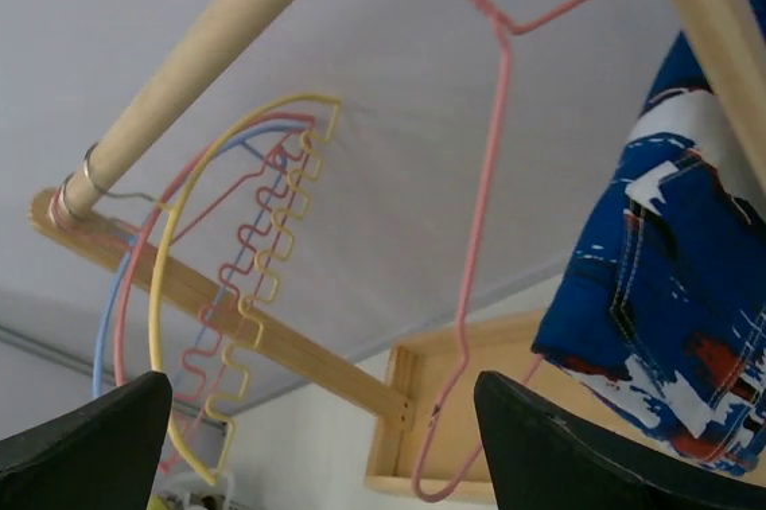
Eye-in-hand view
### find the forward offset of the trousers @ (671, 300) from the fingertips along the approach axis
Roughly 107 mm

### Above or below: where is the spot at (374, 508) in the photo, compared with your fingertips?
Below

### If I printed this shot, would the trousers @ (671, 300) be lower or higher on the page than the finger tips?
Higher

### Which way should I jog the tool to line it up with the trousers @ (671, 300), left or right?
Right

